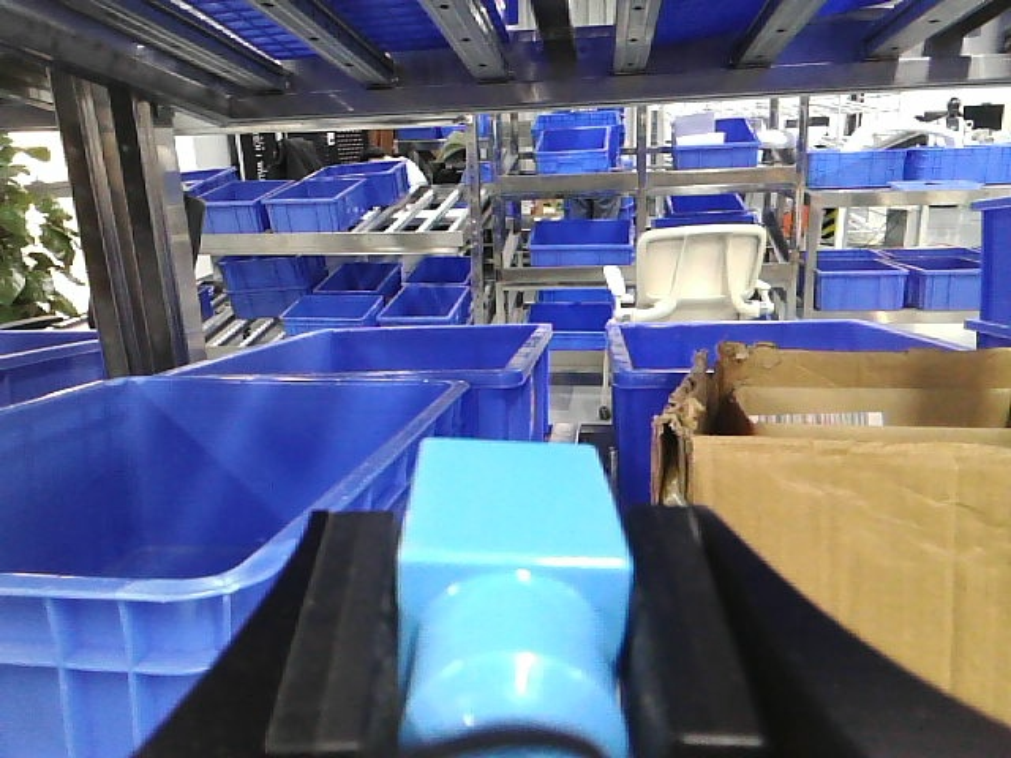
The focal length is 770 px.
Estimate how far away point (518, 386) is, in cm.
69.9
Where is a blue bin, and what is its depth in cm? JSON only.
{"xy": [163, 525], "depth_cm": 69.7}
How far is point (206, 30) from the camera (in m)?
0.814
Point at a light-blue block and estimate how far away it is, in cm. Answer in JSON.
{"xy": [514, 577], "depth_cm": 9.6}
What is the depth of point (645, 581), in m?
0.097
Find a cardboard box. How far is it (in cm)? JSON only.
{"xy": [886, 521], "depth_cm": 33.4}
